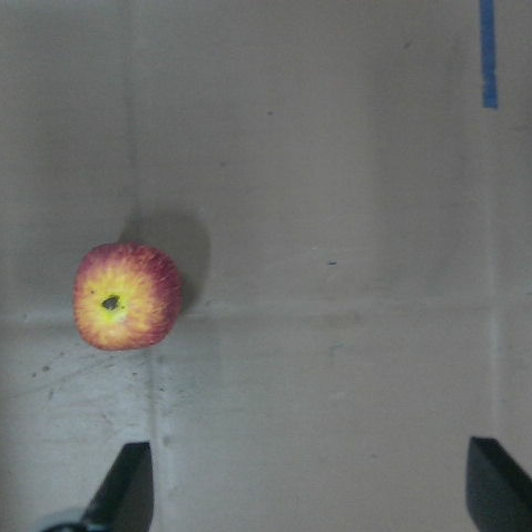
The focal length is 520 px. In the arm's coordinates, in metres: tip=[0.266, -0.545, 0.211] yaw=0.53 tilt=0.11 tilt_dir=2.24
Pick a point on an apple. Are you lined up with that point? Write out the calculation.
Apple: at (128, 283)
Going straight down, the gripper lands at: (292, 350)
Gap right in the picture ≈ -0.097 m
Gap up in the picture ≈ 0.051 m
Picture right, in the arm's axes = (cos(yaw), sin(yaw)) = (cos(0.53), sin(0.53)) = (0.863, 0.506)
Picture up, in the arm's axes = (-sin(yaw), cos(yaw)) = (-0.506, 0.863)
Move = gap right * picture right + gap up * picture up = -0.097 * (0.863, 0.506) + 0.051 * (-0.506, 0.863) = (-0.110, -0.005) m
Goal = tip + move = (0.266, -0.545) + (-0.110, -0.005) = (0.156, -0.550) m
Distance to move = sqrt((-0.110)^2 + (-0.005)^2) = 0.110 m
Lined up (within 0.02 m)? 0.110 >= 0.02, so no
